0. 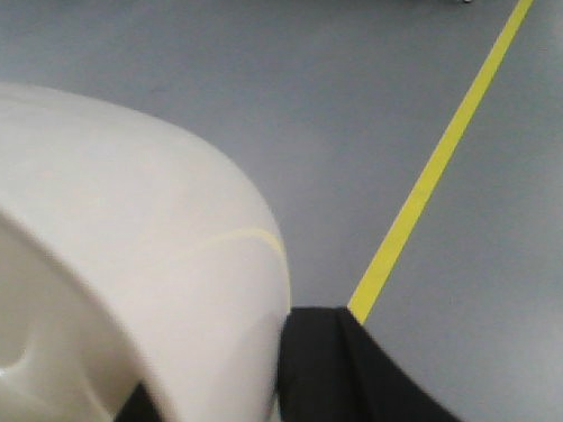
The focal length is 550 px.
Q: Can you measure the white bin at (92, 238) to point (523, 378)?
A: 1.28 meters
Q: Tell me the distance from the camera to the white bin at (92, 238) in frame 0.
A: 0.09 meters
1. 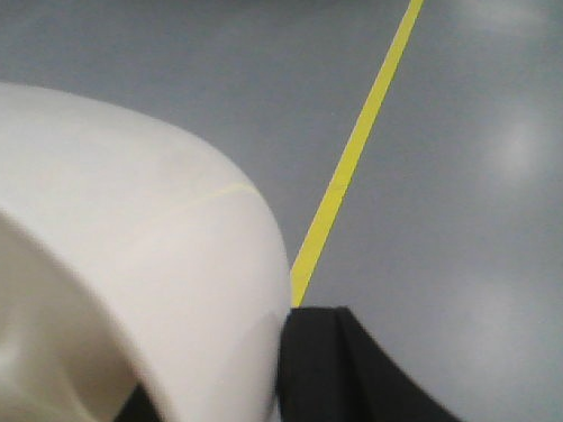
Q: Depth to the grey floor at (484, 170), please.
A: 1.66 meters
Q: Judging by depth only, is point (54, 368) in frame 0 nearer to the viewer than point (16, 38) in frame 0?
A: Yep
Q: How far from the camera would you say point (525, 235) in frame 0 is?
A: 1.50 meters
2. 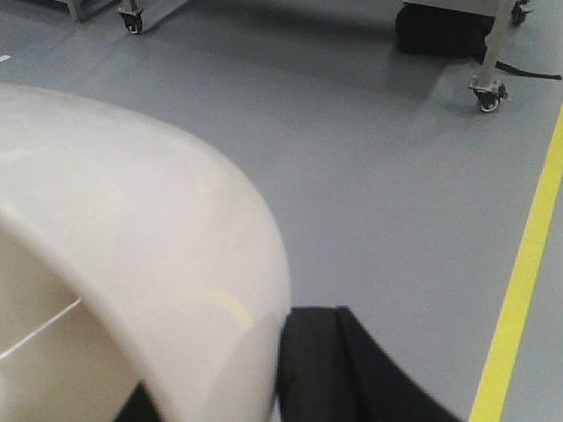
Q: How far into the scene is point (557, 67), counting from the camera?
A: 1.97 meters
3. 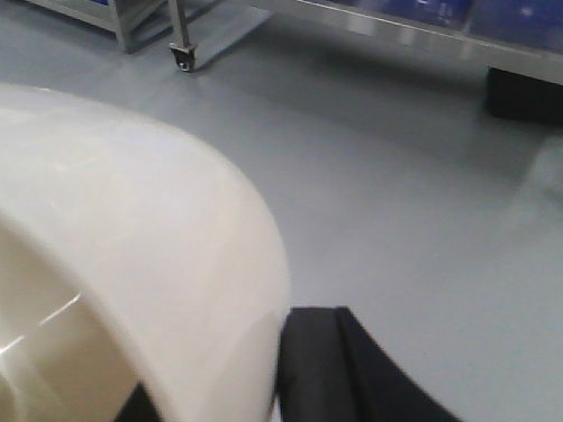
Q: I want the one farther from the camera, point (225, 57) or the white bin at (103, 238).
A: Point (225, 57)
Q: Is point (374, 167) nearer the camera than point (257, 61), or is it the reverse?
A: Point (374, 167)
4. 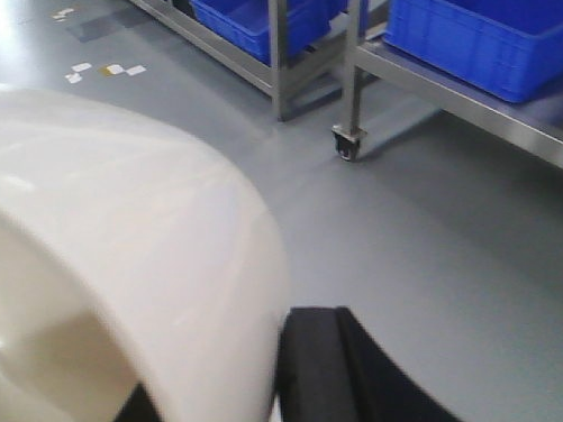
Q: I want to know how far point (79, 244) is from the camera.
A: 0.09 meters
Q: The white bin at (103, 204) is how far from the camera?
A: 0.10 meters
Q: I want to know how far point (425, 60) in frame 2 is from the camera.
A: 2.02 meters
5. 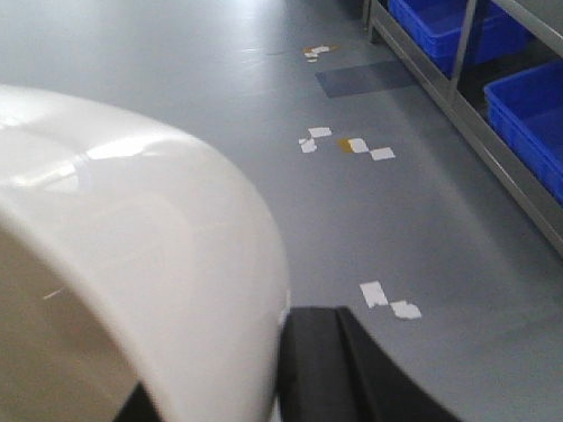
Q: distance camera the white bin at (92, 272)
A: 0.08 meters
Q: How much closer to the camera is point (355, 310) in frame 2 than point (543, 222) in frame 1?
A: 0.23 meters
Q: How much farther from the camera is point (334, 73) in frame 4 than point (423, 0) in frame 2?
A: 0.34 meters
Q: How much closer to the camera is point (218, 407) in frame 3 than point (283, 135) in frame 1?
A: 1.69 meters
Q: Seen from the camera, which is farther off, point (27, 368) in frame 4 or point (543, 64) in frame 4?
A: Point (543, 64) in frame 4
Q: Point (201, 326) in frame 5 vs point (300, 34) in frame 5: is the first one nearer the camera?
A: Yep
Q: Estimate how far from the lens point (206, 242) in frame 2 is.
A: 0.11 meters
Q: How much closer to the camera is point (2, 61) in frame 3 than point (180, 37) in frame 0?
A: 0.35 meters
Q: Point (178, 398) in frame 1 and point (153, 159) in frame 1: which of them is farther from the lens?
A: Point (153, 159) in frame 1
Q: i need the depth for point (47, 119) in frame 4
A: 0.11 meters
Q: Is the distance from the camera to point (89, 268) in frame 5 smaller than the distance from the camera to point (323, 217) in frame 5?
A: Yep
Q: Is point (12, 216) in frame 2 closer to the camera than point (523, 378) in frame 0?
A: Yep
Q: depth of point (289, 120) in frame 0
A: 1.91 meters
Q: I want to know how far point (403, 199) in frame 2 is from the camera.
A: 1.53 meters
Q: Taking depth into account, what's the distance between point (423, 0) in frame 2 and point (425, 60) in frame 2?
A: 0.37 meters
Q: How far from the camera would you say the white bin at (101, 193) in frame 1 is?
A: 0.09 meters
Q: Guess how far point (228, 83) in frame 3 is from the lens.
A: 1.88 meters
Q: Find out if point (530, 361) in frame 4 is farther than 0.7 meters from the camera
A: Yep
